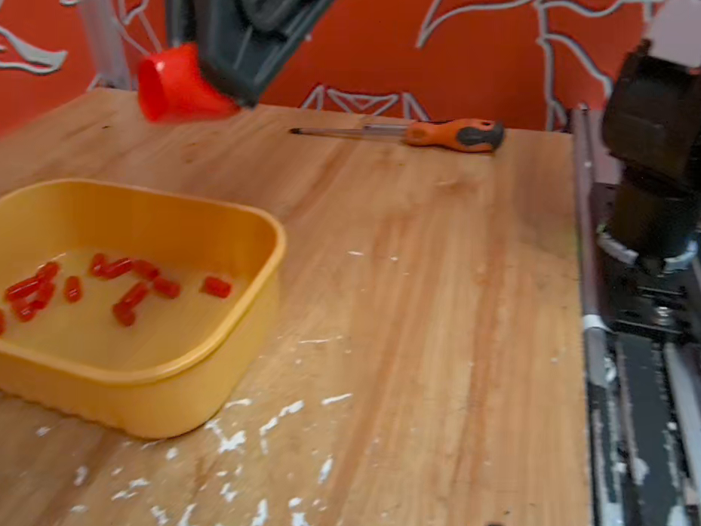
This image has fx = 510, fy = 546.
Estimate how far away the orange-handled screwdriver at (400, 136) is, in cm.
59.9
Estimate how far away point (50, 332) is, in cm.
36.9
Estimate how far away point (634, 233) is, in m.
0.389
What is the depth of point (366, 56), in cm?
73.8
